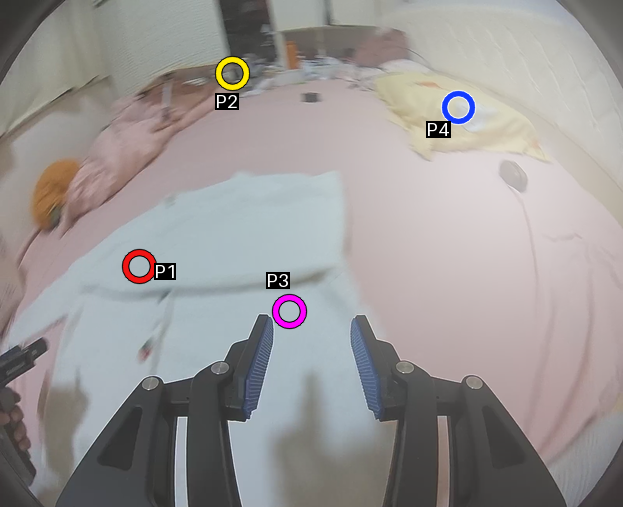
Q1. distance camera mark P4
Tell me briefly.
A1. 34.7cm from the camera.

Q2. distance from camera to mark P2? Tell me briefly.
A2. Close to 111.5cm.

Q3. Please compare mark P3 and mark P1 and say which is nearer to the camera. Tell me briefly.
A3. Mark P3, I think.

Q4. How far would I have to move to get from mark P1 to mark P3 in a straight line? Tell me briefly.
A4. Straight line: 25.6cm.

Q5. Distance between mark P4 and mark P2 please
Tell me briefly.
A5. ~140.4cm

